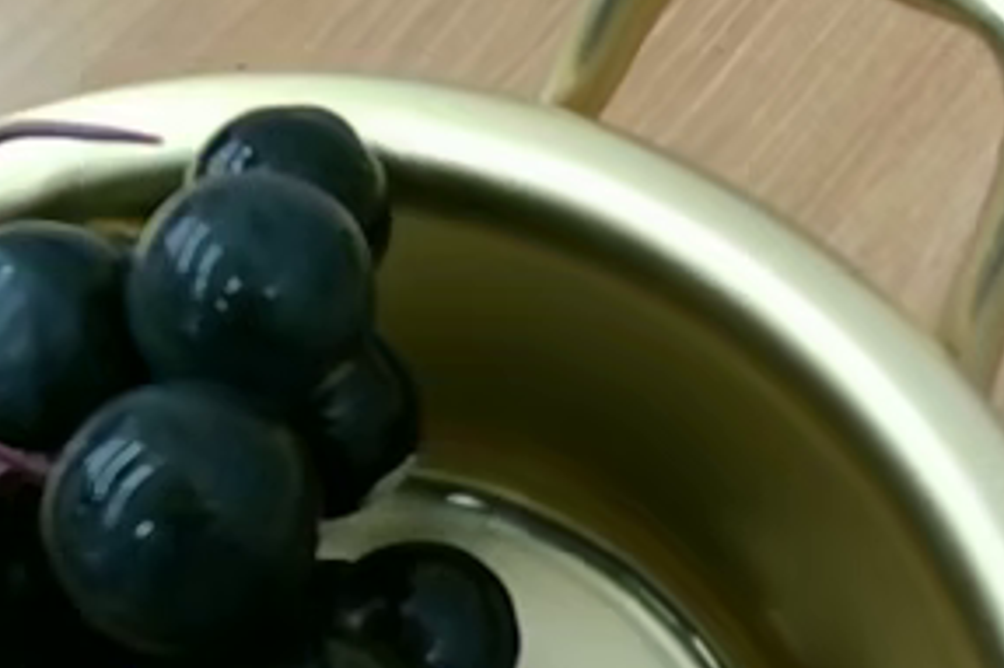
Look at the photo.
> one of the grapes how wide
2.0 cm
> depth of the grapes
9.7 cm
